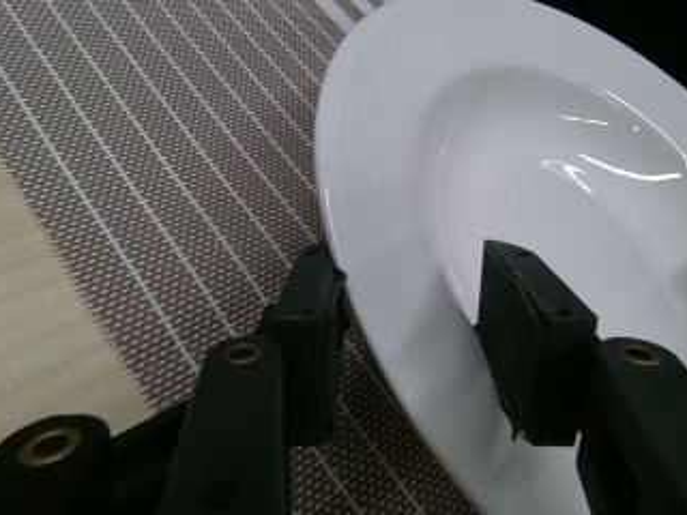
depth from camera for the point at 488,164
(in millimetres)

Approximately 166 millimetres.

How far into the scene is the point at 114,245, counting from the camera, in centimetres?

Approximately 13.1 centimetres.

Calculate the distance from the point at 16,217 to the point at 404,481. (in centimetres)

Approximately 12.2 centimetres.

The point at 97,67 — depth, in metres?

Approximately 0.164 metres.

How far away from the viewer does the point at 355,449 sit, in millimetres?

Approximately 120 millimetres.

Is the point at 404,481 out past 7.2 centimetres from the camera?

Yes.

